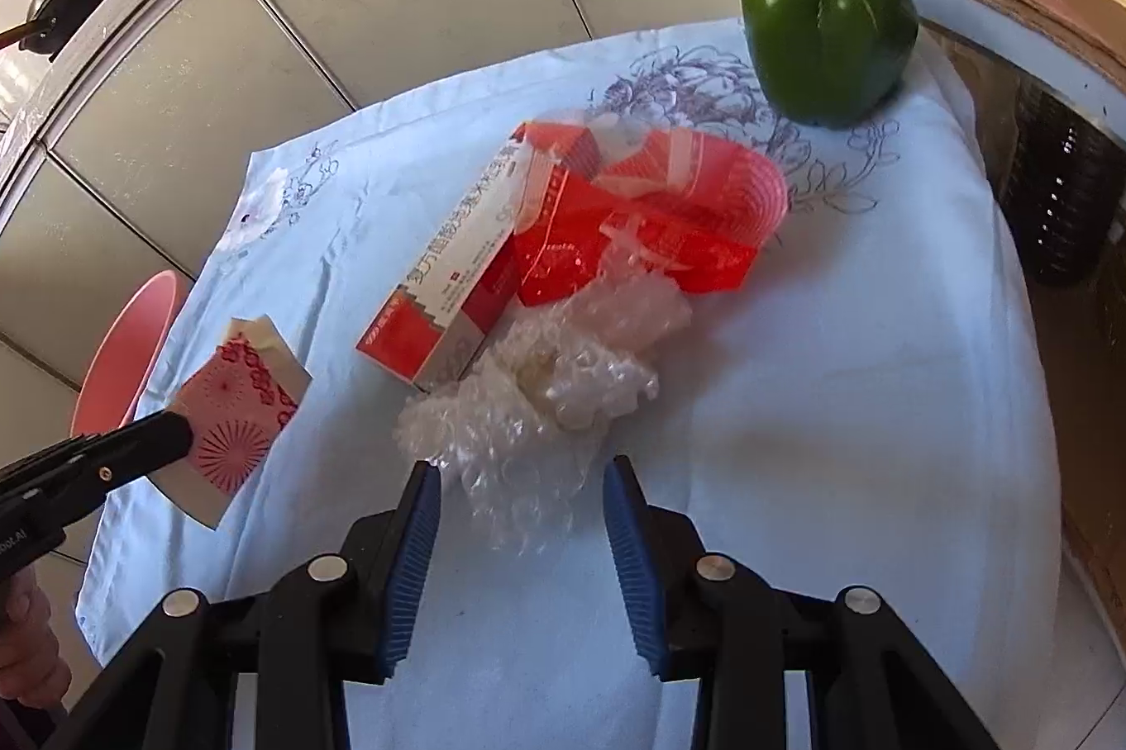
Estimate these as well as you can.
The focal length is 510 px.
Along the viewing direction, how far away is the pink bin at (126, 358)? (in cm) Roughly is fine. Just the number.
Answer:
45
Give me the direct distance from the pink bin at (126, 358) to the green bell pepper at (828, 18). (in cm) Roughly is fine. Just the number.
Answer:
66
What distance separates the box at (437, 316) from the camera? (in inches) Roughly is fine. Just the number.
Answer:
8
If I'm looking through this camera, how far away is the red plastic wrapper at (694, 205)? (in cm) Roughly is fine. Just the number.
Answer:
15
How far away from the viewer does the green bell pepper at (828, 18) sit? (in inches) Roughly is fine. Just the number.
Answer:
5
